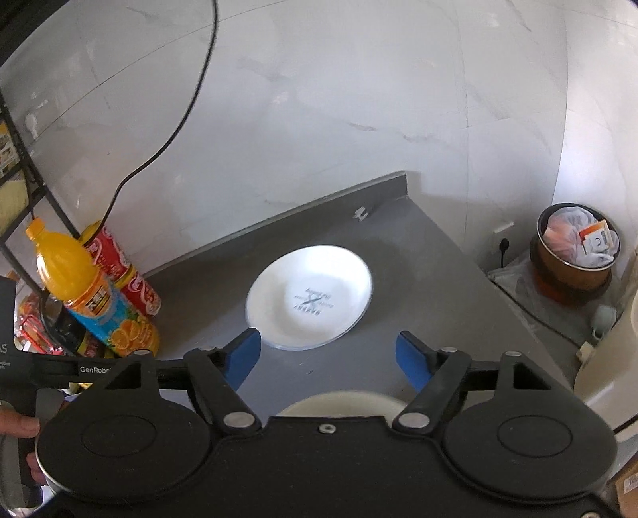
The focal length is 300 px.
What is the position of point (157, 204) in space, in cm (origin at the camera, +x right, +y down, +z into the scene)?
(-28.9, -9.8, 43.6)

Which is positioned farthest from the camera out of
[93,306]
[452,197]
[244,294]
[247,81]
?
[452,197]

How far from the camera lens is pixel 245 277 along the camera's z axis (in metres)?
0.501

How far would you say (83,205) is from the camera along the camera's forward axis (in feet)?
1.245

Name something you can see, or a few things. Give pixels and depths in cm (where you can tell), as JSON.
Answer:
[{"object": "brown bin", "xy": [574, 255], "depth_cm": 49.0}, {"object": "black cable", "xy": [162, 150]}, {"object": "red can", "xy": [123, 267], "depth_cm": 43.1}]

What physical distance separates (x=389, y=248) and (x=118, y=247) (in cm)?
46.9

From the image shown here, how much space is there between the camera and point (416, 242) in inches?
18.22

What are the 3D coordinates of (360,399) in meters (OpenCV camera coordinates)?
(0.025, 0.103, 0.206)

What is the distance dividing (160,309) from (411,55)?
639 mm

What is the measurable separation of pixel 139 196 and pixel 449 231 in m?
0.669

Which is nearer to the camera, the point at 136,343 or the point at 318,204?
the point at 136,343

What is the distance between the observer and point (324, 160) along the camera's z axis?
1.581 feet

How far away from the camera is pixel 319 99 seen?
41.2 centimetres

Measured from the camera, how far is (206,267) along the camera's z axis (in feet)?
1.722

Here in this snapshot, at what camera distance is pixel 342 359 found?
352 millimetres

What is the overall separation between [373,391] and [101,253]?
0.464 meters

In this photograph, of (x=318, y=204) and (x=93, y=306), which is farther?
(x=318, y=204)

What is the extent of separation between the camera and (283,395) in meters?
0.333
